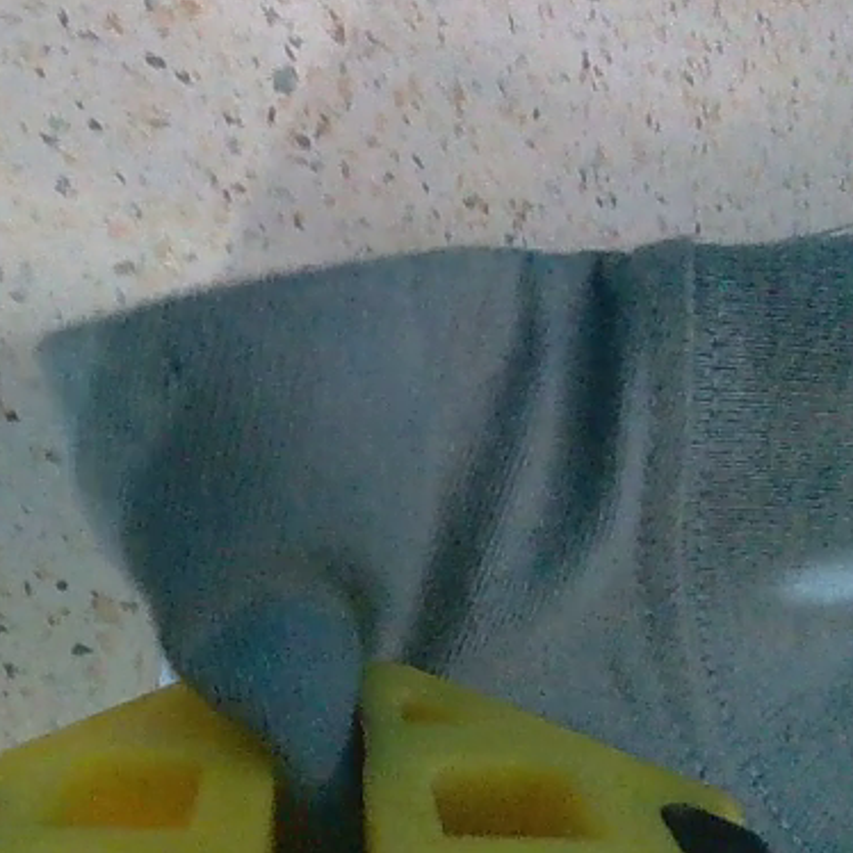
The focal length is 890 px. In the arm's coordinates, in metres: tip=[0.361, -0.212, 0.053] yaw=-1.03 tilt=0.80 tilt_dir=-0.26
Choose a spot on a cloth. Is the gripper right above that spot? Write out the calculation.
Cloth: at (630, 496)
Going straight down, the gripper lands at: (153, 634)
Gap right in the picture ≈ 0.044 m
Gap up in the picture ≈ 0.021 m
Picture right, in the arm's axes = (cos(yaw), sin(yaw)) = (cos(-1.03), sin(-1.03)) = (0.515, -0.857)
Picture up, in the arm's axes = (-sin(yaw), cos(yaw)) = (0.857, 0.515)
Move = gap right × picture right + gap up × picture up = 0.044 × (0.515, -0.857) + 0.021 × (0.857, 0.515) = (0.041, -0.027) m
New position = tip + move = (0.361, -0.212) + (0.041, -0.027) = (0.402, -0.239) m
Length of the move = √(0.041² + (-0.027)²) = 0.049 m
Lined up (within 0.02 m)? 0.049 ≥ 0.02, so no
